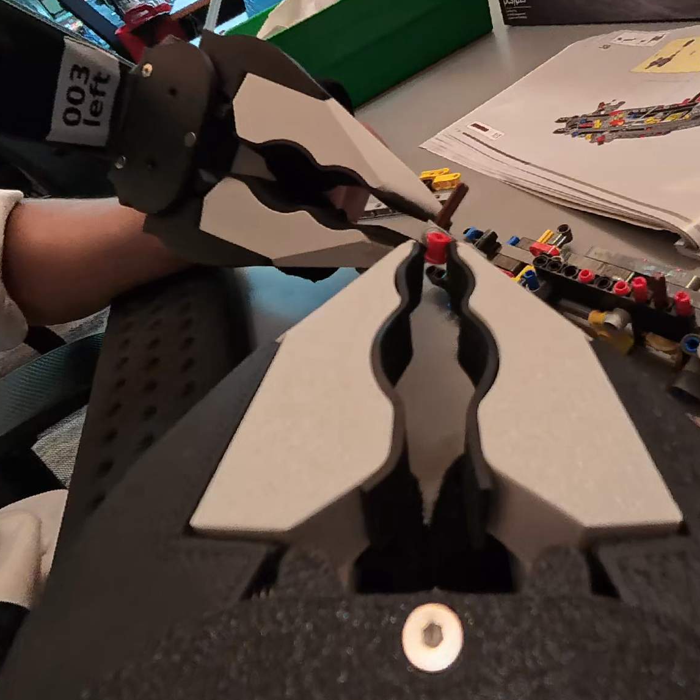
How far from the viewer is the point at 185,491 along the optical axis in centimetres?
7.6

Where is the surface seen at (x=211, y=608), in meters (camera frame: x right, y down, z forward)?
(-0.014, 0.028, 0.063)

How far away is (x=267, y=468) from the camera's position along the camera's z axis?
77 mm

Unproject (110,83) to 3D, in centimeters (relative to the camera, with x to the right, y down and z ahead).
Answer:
(-9.6, -11.3, 21.6)

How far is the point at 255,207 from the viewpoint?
0.191m

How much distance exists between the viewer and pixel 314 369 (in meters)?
0.093

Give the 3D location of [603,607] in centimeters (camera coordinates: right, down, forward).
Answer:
(2.7, 2.7, 5.1)

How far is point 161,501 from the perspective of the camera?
0.076 m

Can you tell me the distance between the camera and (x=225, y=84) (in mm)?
198

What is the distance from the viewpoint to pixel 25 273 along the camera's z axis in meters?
0.391

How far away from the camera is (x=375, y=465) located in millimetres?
74

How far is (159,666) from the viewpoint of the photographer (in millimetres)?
55
